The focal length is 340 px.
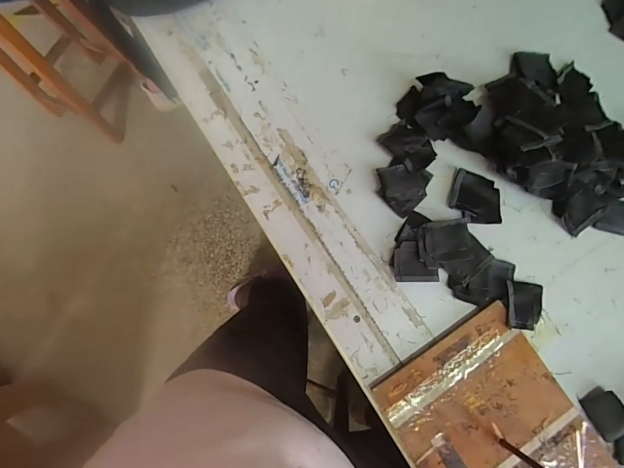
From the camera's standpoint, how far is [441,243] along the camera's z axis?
0.395m

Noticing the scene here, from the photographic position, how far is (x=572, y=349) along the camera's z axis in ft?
1.250

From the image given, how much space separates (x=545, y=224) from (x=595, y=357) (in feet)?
0.529

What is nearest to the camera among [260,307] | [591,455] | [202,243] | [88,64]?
[591,455]

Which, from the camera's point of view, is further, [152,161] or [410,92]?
[152,161]

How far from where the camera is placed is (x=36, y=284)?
1.218m

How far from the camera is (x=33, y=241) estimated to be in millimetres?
1241

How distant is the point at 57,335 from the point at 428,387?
4.216 feet

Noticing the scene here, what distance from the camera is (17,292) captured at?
1212 mm

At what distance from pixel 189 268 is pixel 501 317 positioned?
1.014 meters

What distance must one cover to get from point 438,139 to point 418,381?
29.4cm

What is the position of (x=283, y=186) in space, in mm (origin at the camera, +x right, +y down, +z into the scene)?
(-35, -59, 427)

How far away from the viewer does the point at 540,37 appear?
1.503 ft

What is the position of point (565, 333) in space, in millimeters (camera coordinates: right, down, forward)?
(294, 115, 383)

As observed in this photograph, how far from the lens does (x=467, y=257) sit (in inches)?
15.40

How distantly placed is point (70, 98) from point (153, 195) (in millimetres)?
422

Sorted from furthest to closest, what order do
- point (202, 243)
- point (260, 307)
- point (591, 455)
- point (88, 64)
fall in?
point (88, 64)
point (202, 243)
point (260, 307)
point (591, 455)

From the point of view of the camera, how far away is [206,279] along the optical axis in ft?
3.825

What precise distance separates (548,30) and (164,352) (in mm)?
1242

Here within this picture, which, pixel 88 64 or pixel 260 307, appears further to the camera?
pixel 88 64

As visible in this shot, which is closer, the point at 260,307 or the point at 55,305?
the point at 260,307

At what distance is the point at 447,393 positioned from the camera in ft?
1.198

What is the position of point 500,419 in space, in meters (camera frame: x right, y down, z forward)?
(0.203, 0.200, 0.360)
